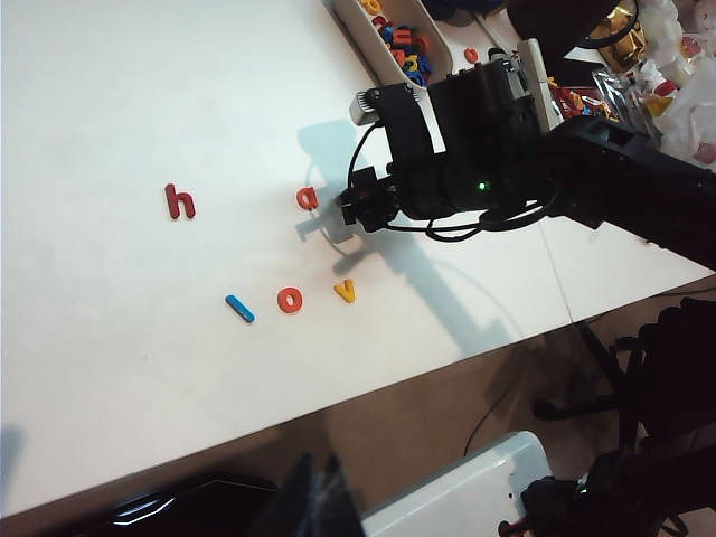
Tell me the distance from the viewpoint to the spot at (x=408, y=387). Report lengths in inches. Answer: 57.0 inches from the camera.
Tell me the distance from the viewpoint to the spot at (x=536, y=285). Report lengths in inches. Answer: 28.0 inches from the camera.
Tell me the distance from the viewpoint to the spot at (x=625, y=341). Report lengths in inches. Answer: 74.9 inches from the camera.
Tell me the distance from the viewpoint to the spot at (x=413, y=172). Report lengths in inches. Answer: 17.9 inches from the camera.
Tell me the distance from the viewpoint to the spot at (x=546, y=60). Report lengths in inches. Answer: 35.0 inches from the camera.
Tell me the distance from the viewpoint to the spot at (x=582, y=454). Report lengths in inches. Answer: 69.5 inches from the camera.
